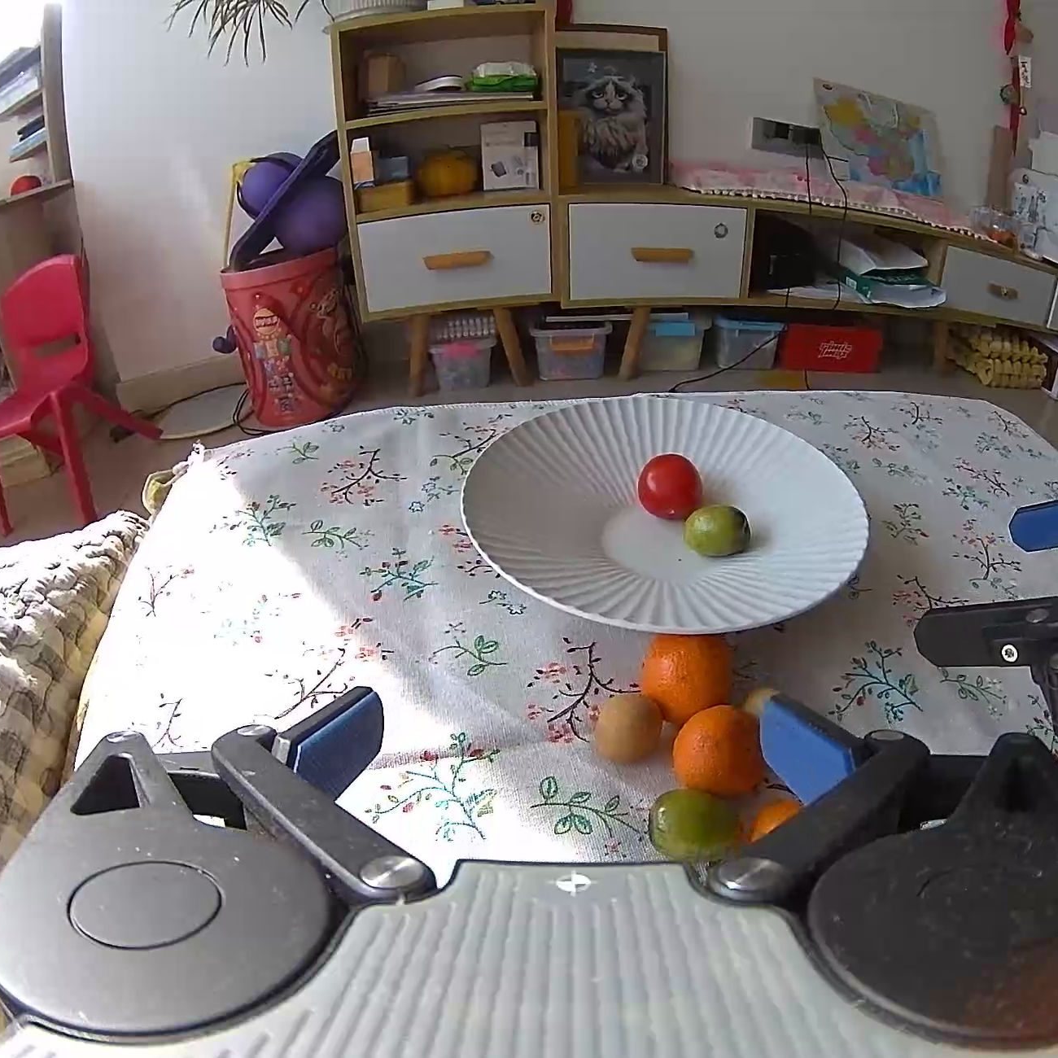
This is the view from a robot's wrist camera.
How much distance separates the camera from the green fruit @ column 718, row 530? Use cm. 30.3cm
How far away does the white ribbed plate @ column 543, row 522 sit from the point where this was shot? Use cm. 31.8cm
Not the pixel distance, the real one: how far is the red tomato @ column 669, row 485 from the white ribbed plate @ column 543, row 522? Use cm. 7.2cm
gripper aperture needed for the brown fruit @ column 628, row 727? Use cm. 2.6cm
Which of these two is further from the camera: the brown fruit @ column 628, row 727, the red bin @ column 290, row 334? the red bin
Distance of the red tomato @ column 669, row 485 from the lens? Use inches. 12.9in
